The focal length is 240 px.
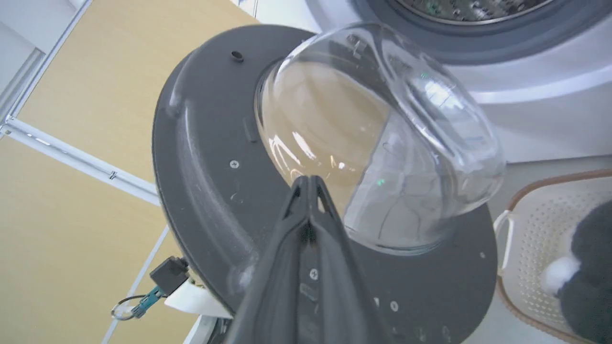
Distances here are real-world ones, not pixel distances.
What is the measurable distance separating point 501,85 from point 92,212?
4.007 feet

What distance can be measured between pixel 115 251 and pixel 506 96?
3.937 ft

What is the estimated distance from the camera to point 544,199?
0.414 metres

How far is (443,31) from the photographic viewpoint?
40.3 centimetres

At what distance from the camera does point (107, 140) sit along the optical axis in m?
0.839

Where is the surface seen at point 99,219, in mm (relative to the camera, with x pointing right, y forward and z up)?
(-741, 826, -175)

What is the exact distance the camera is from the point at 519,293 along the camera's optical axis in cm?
39.3

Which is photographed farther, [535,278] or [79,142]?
[79,142]

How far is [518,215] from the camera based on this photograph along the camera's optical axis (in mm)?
418

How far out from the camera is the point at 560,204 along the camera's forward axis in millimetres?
408

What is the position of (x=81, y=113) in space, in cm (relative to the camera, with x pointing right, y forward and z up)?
(-81.9, 83.0, 20.9)

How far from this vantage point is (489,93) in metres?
0.413

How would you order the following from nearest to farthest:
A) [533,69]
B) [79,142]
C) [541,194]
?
[533,69]
[541,194]
[79,142]

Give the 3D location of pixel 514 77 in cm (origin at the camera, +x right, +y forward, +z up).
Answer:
(34.4, 37.6, 15.5)

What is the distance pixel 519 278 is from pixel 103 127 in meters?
1.246

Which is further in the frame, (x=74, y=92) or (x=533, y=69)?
(x=74, y=92)

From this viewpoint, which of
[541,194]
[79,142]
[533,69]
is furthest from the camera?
[79,142]

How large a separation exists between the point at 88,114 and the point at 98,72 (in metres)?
0.164

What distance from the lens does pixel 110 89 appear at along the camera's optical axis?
33.74 inches

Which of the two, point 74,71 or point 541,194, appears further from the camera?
point 74,71

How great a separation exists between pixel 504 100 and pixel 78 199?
1259 mm

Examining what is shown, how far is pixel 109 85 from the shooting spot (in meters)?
0.857

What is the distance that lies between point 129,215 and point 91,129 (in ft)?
1.140
